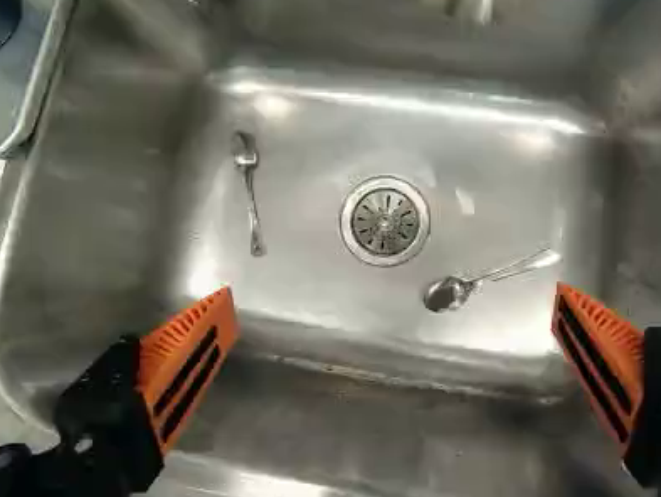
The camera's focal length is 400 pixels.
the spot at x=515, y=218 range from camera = 46.9 centimeters
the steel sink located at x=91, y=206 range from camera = 39.8 centimeters
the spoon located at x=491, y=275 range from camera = 47.5 centimeters
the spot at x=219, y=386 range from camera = 41.2 centimeters
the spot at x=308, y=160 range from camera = 52.1 centimeters
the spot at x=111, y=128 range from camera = 40.0 centimeters
